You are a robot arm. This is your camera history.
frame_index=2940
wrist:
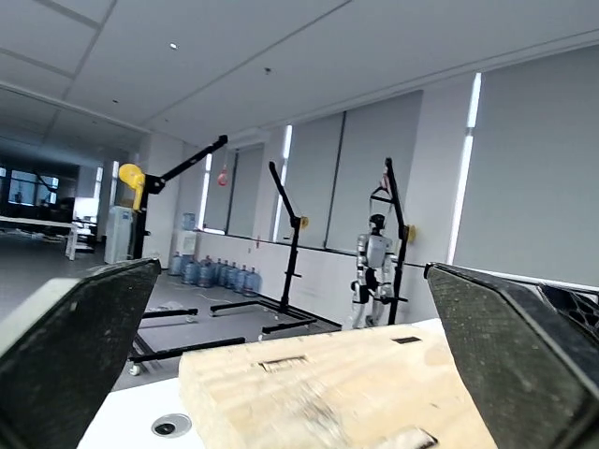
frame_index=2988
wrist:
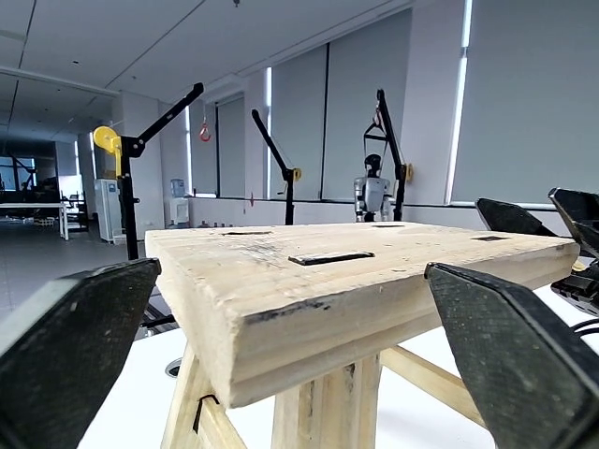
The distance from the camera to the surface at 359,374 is 0.1 metres.
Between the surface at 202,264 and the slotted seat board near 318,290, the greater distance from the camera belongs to the surface at 202,264.
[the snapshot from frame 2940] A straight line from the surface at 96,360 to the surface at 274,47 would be 3.0 metres long.
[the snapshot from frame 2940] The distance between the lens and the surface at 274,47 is 2.5 metres.
